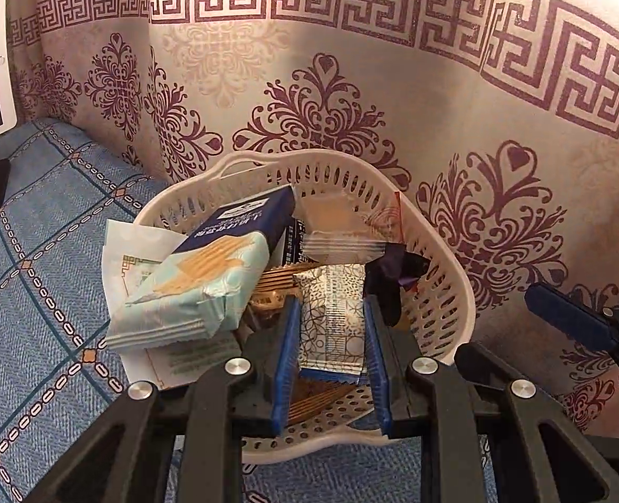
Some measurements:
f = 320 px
**Question:** Tell me the distance from the viewpoint to the patterned wrapper at (332, 322).
**Answer:** I'd estimate 121 millimeters.

**Question:** How far is pixel (286, 110) from where the picture was taken?
**Answer:** 233 millimeters.

**Question:** Distance from camera to pixel (409, 140): does it exceed 300 millimeters?
**Answer:** no

**Question:** 50 millimeters — is pixel (483, 75) closer than that to the camera?
**Answer:** no

**Question:** How far into the scene is the basket at (443, 296), counting from the camera?
**Answer:** It's about 172 millimeters away.

**Question:** Is the distance from the camera to pixel (297, 394) greater than the distance to pixel (331, 52)?
**Answer:** no

